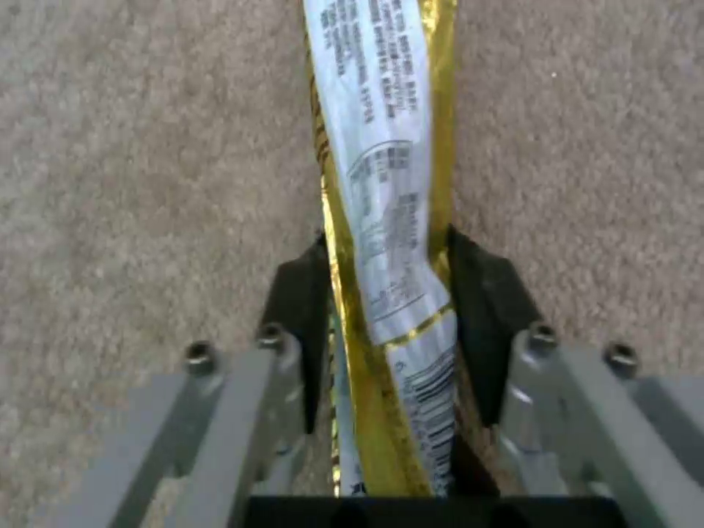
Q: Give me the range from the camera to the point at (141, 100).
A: 15.2 cm
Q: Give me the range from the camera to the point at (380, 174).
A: 9.8 cm
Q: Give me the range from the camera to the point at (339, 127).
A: 10.2 cm
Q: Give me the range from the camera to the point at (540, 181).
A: 12.3 cm
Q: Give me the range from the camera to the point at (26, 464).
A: 12.4 cm
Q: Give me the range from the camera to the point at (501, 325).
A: 8.6 cm
